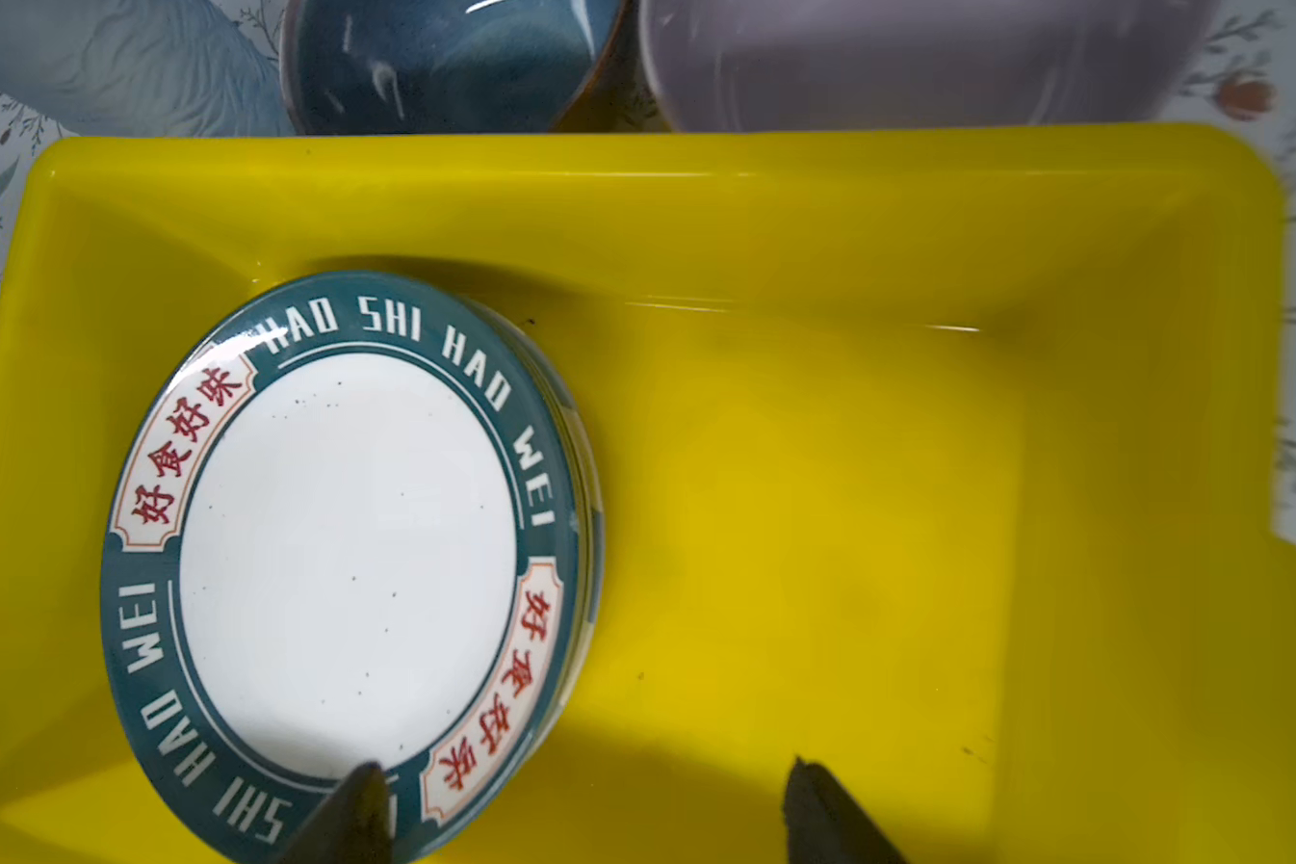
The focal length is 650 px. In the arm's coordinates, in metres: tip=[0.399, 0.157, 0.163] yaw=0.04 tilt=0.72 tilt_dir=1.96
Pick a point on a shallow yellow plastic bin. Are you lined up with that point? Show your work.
Shallow yellow plastic bin: pixel (1001, 568)
Spot straight below the gripper: (702, 664)
Error right in the image: about 0.099 m
Error up in the image: about 0.030 m
Image right, in the arm's axes = (cos(yaw), sin(yaw)) = (cos(0.04), sin(0.04)) = (0.999, 0.040)
Image up, in the arm's axes = (-sin(yaw), cos(yaw)) = (-0.040, 0.999)
Move = error right * image right + error up * image up = 0.099 * (0.999, 0.040) + 0.030 * (-0.040, 0.999) = (0.098, 0.034) m
New position = tip + move = (0.399, 0.157) + (0.098, 0.034) = (0.497, 0.191) m
Length of the move = sqrt(0.098^2 + 0.034^2) = 0.104 m
Lined up (within 0.02 m)? 0.104 >= 0.02, so no
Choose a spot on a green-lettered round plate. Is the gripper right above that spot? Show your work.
Green-lettered round plate: pixel (351, 557)
Spot straight below the gripper: (702, 664)
Error right in the image: about -0.122 m
Error up in the image: about 0.036 m
Image right, in the arm's axes = (cos(yaw), sin(yaw)) = (cos(0.04), sin(0.04)) = (0.999, 0.040)
Image up, in the arm's axes = (-sin(yaw), cos(yaw)) = (-0.040, 0.999)
Move = error right * image right + error up * image up = -0.122 * (0.999, 0.040) + 0.036 * (-0.040, 0.999) = (-0.123, 0.031) m
New position = tip + move = (0.399, 0.157) + (-0.123, 0.031) = (0.276, 0.188) m
Length of the move = sqrt((-0.123)^2 + 0.031^2) = 0.127 m
Lined up (within 0.02 m)? 0.127 >= 0.02, so no
